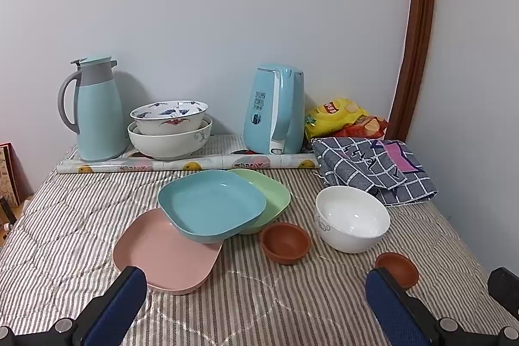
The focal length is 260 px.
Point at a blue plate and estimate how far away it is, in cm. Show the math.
Position in the image: (210, 206)
Edge pixels: (169, 219), (257, 189)
Span in pixels = sqrt((257 - 169)^2 + (219 - 189)^2) = 93 px
True span: about 13.8 cm
Depth = focal length * true span / span in pixels = 260 * 13.8 / 93 = 38.6 cm
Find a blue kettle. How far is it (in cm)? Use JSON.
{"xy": [273, 123], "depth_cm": 54.6}
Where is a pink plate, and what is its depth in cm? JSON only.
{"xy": [176, 264], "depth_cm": 33.5}
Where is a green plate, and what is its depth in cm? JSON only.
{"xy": [276, 193], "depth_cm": 46.6}
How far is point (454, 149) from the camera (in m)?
0.55
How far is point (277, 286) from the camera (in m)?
0.33
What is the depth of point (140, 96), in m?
0.60
